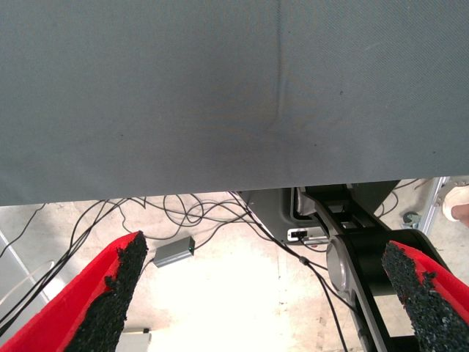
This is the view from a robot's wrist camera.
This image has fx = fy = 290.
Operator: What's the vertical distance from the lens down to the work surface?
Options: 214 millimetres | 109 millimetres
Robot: 214 millimetres
